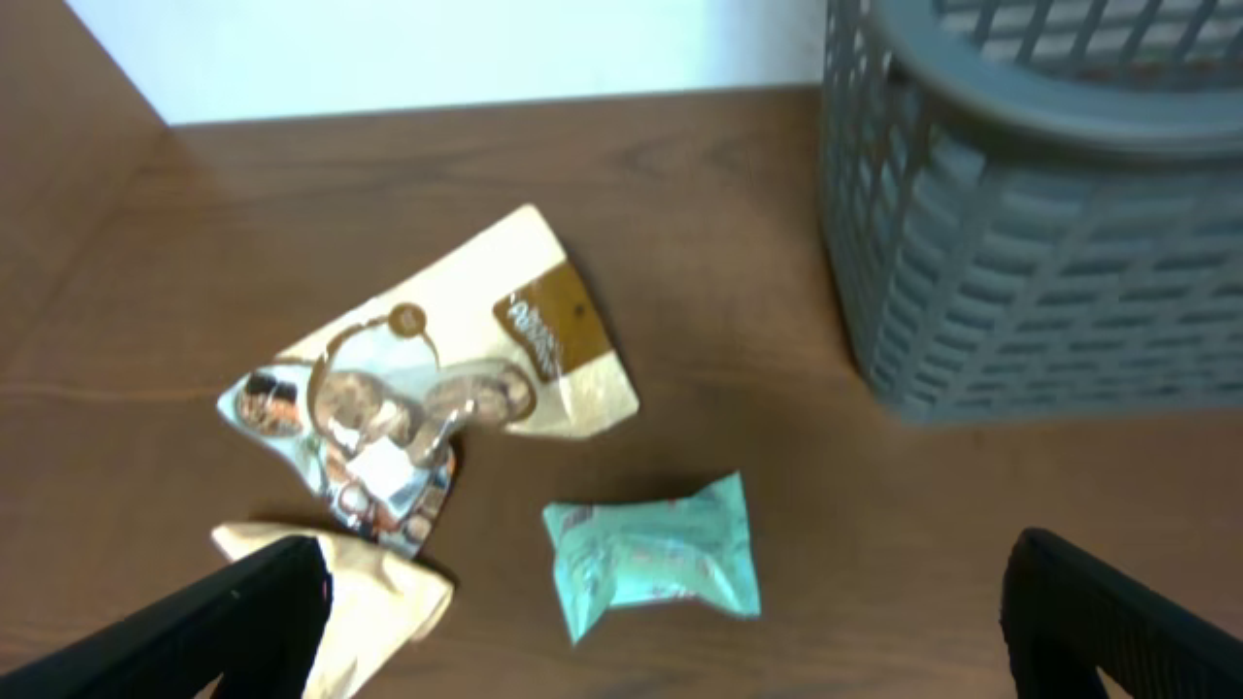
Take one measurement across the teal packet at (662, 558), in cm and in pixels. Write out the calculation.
Real size ≈ 11.2 cm
Opposite edges: (555, 576), (748, 544)
Size in pixels = sqrt((748 - 555)^2 + (576 - 544)^2) = 196 px
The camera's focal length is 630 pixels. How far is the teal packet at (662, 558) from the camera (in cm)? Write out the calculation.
Distance = focal length * real size / size in pixels = 630 * 11.2 / 196 = 36.0 cm
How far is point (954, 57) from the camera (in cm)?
18.8
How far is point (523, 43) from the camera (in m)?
0.607
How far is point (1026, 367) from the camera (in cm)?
33.3
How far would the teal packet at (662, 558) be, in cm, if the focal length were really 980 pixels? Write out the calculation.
Distance = focal length * real size / size in pixels = 980 * 11.2 / 196 = 56.0 cm
